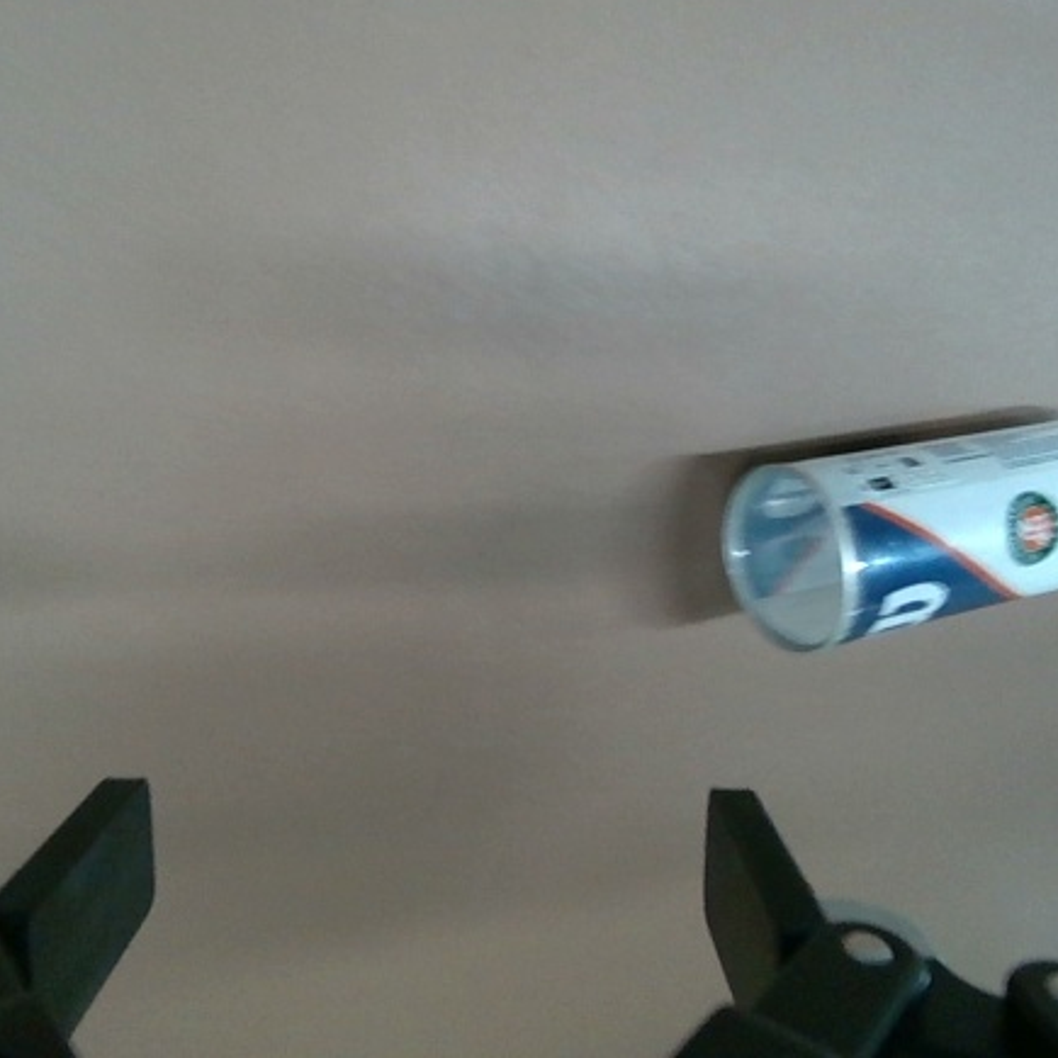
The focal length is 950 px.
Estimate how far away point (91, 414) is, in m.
0.306
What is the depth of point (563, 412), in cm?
36.8
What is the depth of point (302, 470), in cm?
33.6
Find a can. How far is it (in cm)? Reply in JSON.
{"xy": [879, 541], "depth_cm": 35.2}
